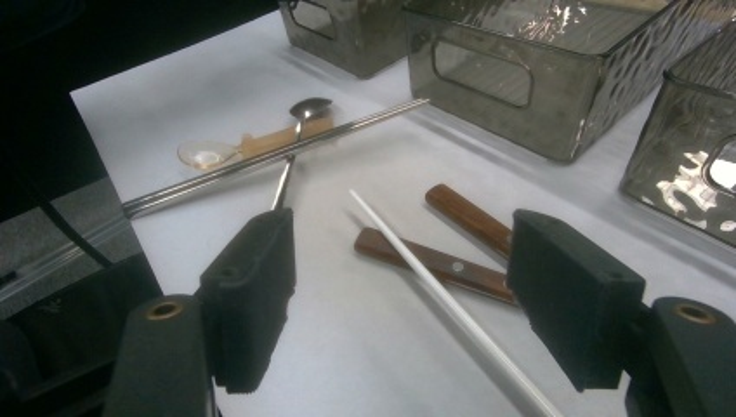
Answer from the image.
The depth at the surface at (157, 191) is 28.5 centimeters.
The image puts the surface at (85, 297) at a depth of 36.3 centimeters.
From the camera's viewpoint, the farther of the surface at (400, 82) and the surface at (507, 119) is the surface at (400, 82).
